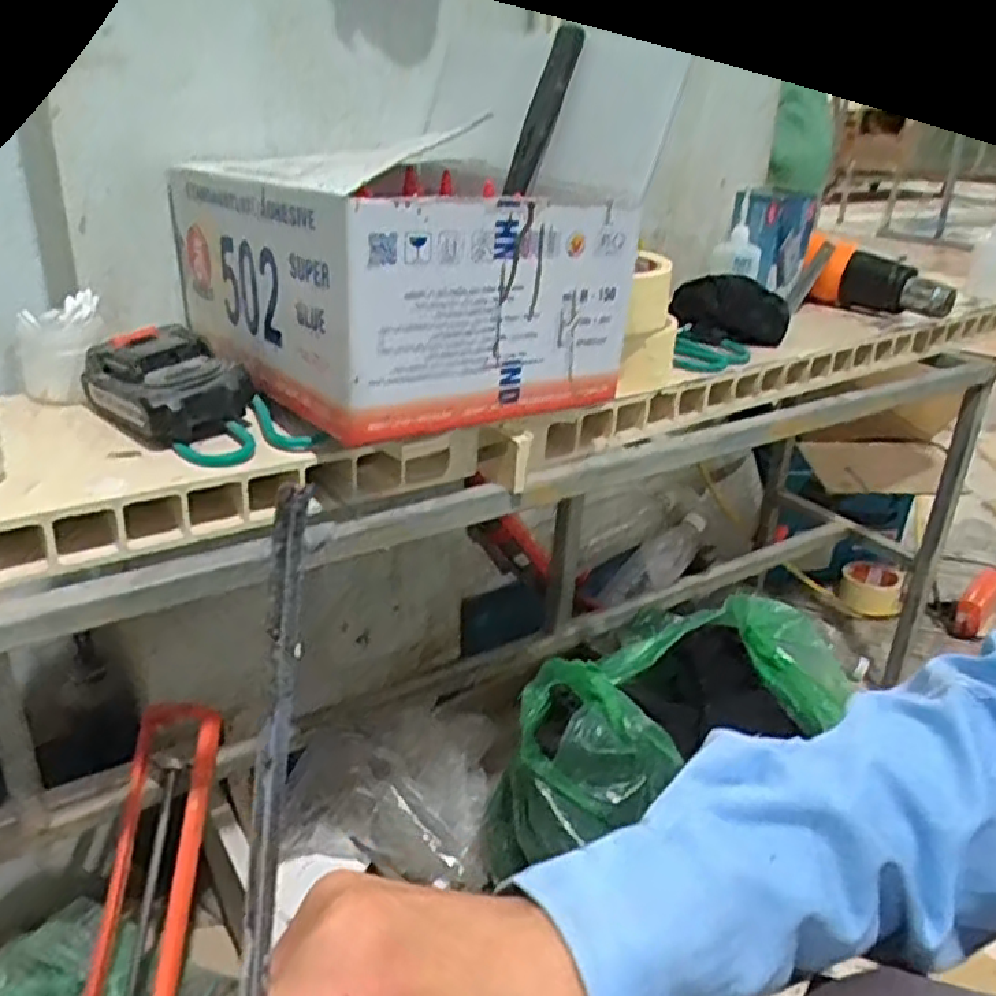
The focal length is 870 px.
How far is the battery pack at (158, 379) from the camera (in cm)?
58.8
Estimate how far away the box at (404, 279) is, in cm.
64.4
